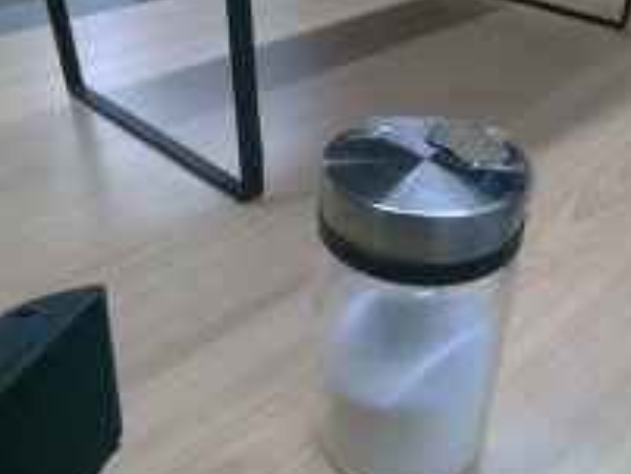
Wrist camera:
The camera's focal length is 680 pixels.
[request] Compute the depth of the point at (x=412, y=58) in camera coordinates. I need it in cm. Reply in plain English.
[reply] Around 57.5 centimetres.
[request] What is the depth value of the point at (x=243, y=422)? I need it in cm. Reply in plain English.
[reply] I'd say 26.4 centimetres.
[request] What distance separates the point at (x=569, y=183) from the camera? I need it in cm. Reply in plain English.
[reply] The depth is 40.7 centimetres.
[request] Which of the point at (x=7, y=83) or the point at (x=258, y=422) is the shorter distance from the camera? Reply in plain English.
[reply] Going with the point at (x=258, y=422).
[request] Not the pixel distance, the real one: how far is the point at (x=425, y=290) from the point at (x=569, y=183)? I need it in cm. Reply in plain English.
[reply] Looks like 25.7 centimetres.
[request] Say the depth of the point at (x=425, y=290). I need it in cm. Reply in plain English.
[reply] Roughly 18.7 centimetres.
[request] Give me the depth of the point at (x=45, y=70). I need it in cm. Reply in plain English.
[reply] 57.4 centimetres.
